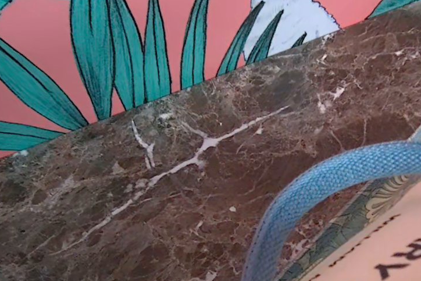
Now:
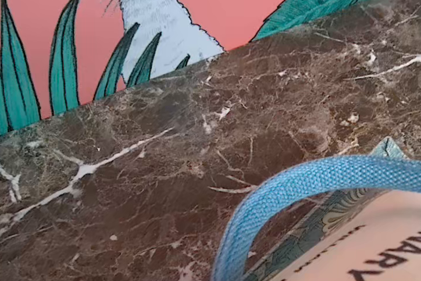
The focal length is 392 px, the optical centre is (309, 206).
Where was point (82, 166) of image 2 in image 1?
[206, 139]
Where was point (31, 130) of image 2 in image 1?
[163, 103]
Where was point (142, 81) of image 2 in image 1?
[261, 59]
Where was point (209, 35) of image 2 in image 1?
[327, 12]
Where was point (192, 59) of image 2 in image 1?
[308, 37]
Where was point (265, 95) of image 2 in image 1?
[380, 75]
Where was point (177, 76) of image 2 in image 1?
[294, 54]
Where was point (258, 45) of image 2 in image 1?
[375, 22]
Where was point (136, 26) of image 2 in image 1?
[261, 4]
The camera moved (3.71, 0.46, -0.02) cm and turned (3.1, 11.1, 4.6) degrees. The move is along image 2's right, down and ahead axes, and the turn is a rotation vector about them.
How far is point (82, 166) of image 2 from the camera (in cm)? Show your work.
In image 1: (206, 139)
Lens distortion: small
Corrected for the turn = (206, 139) rotated by (-3.1, -11.1, -4.6) degrees = (116, 169)
Shift in x = 116 - 82 = 34 px
Pixels from centre = 116 - 309 = -193 px
Depth = (focal length × move right - pixels from centre × move ahead) / shift = (392 × 3.71 - (-193) × (-0.02)) / 34 = (1454.32 - 3.86) / 34 = 1450.46 / 34 = 42.7 cm
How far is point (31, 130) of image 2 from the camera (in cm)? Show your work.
In image 1: (163, 103)
Lens distortion: small, but non-square pixels can throw off triangulation
Depth ≈ 43.7 cm
